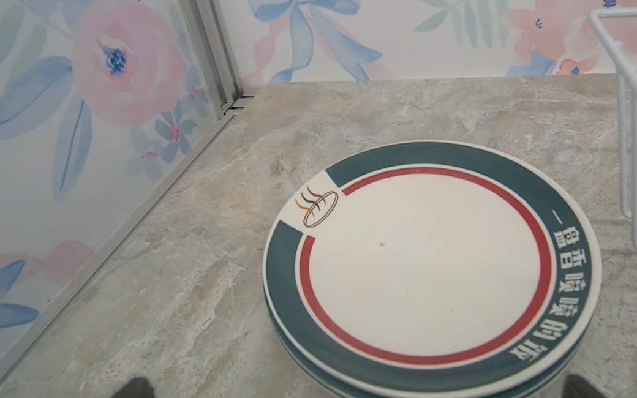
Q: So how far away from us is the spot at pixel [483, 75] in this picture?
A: ~45.6 centimetres
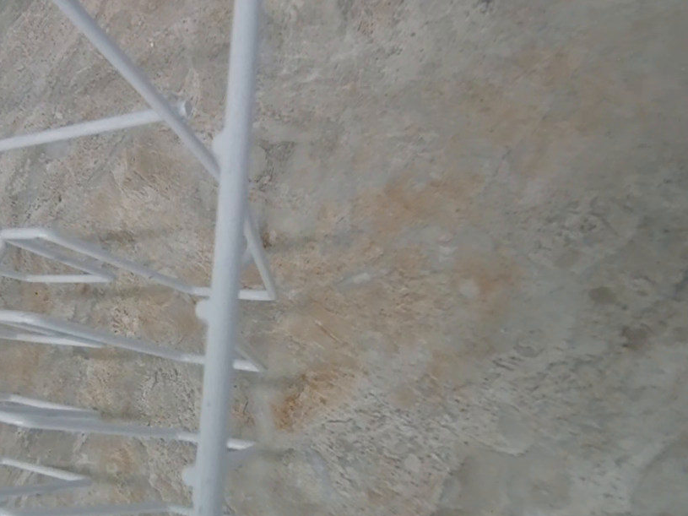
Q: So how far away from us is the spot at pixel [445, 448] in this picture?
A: ~18.7 centimetres
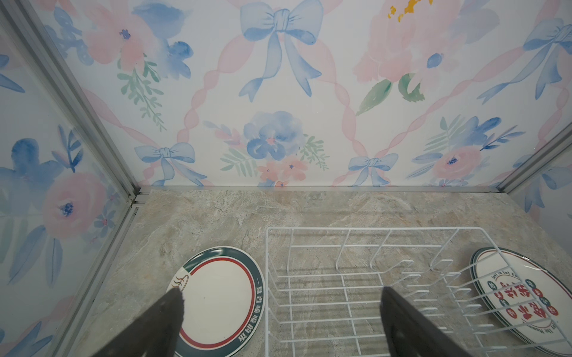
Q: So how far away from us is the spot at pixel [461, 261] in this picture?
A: ~48.7 centimetres
